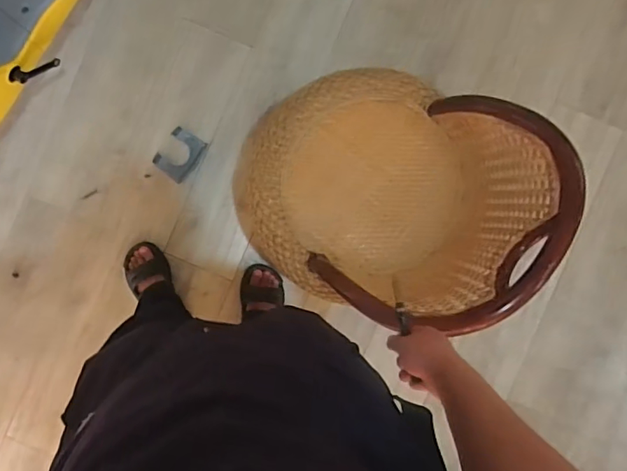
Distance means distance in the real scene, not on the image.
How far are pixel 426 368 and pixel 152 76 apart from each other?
1.02m

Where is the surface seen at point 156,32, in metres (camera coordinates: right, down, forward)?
(-0.410, -0.529, 1.256)

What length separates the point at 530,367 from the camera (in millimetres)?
1608

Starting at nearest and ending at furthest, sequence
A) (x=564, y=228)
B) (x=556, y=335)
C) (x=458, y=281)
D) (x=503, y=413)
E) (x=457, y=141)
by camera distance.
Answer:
(x=503, y=413)
(x=564, y=228)
(x=458, y=281)
(x=457, y=141)
(x=556, y=335)

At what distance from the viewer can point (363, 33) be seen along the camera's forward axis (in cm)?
136.0

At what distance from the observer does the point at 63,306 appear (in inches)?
49.09

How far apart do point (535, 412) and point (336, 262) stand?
913 millimetres

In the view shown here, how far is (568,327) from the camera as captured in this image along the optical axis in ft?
5.11

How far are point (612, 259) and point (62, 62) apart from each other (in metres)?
1.57

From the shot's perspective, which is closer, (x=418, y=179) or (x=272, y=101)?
(x=418, y=179)

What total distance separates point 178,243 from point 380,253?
21.55 inches

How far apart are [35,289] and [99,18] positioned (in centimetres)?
73.0

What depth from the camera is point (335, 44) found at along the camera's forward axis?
4.425ft

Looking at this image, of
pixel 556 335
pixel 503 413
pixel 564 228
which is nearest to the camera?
pixel 503 413

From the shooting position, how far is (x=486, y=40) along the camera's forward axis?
139.8cm

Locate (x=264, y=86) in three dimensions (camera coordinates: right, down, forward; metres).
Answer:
(-0.135, -0.394, 1.318)

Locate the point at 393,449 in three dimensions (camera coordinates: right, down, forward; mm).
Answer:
(51, 144, 361)

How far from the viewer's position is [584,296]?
5.050 feet

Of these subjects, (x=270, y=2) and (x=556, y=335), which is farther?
(x=556, y=335)

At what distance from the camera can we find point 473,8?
1386mm

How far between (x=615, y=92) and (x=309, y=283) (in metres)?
1.01

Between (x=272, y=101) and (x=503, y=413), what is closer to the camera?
(x=503, y=413)

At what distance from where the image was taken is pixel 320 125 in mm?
1033
